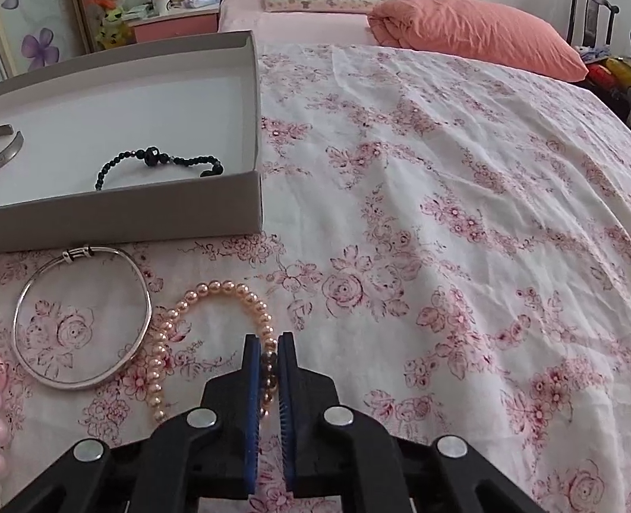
- does the floral sheet at x=448, y=255 exceed 4.5 inches in distance from the camera
Answer yes or no.
= yes
- How far away from the viewer does the tray at x=62, y=225 sit in inches? Digits only.
= 5.3
